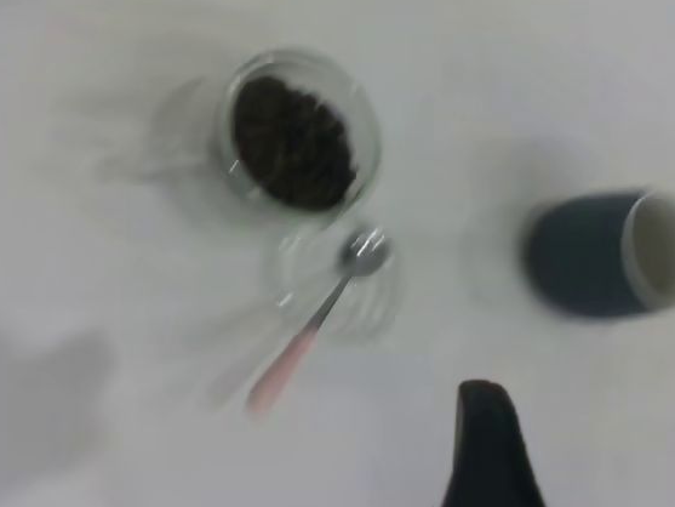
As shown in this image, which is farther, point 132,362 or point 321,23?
point 321,23

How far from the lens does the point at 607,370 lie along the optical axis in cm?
55.9

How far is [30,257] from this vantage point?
0.381 meters

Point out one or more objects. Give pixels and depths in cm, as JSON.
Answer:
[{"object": "beans", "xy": [293, 141], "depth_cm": 37.6}, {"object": "spoon", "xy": [296, 359], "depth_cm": 44.3}, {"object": "grey cup", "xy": [587, 257], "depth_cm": 47.8}]

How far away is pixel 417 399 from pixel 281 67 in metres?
0.229

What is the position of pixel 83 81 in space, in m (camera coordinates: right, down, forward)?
(-0.134, -0.090, 0.401)

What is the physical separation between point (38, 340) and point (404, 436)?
0.740 feet

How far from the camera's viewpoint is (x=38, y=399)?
14.85 inches

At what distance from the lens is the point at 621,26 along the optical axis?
2.019 ft

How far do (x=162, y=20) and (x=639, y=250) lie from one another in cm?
32.4

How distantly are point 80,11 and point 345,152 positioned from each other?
0.159 m

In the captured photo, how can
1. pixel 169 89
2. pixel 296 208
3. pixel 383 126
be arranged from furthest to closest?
1. pixel 383 126
2. pixel 169 89
3. pixel 296 208

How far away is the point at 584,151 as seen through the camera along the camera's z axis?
1.890 feet

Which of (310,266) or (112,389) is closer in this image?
(112,389)

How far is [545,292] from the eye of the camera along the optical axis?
0.533 metres

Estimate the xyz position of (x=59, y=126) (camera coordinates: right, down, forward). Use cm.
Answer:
(-14.3, -6.5, 39.3)

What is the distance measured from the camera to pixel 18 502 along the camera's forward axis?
370 millimetres

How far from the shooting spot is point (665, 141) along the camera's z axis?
0.623m
